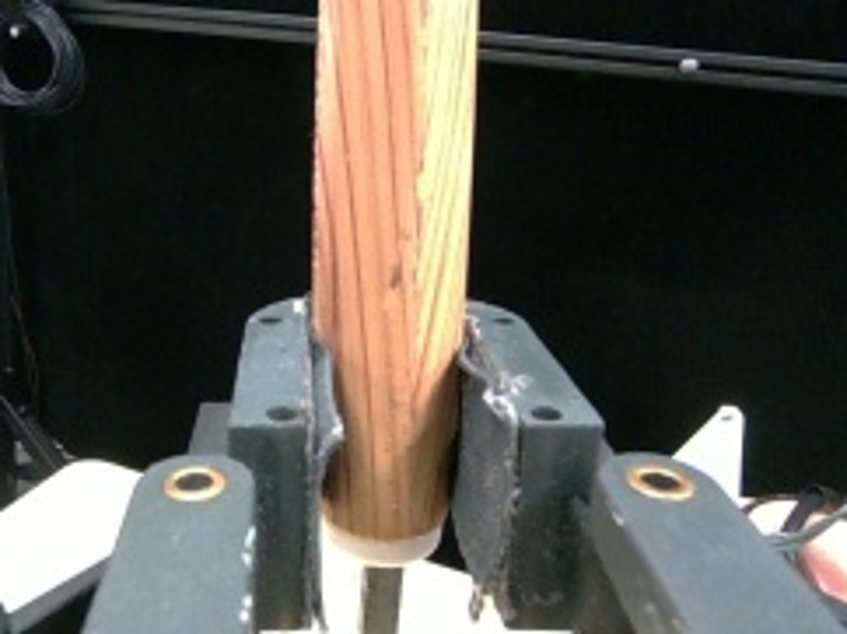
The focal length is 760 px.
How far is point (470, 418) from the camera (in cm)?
9.1
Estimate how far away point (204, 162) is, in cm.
118.1
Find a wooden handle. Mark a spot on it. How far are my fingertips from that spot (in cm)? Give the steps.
Where the fingertips would meet: at (387, 352), depth ≈ 11.2 cm
Wooden handle: at (397, 1), depth ≈ 8.4 cm
Forward = object depth - fingertip depth = 8.4 - 11.2 = -2.8 cm
Right of the fingertips ≈ -0.1 cm
Down from the fingertips ≈ -4.1 cm
Straight-line distance = √(forward² + right² + down²) = √((-2.8)² + (-0.1)² + (-4.1)²) = 5.0 cm
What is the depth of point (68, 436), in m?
1.405
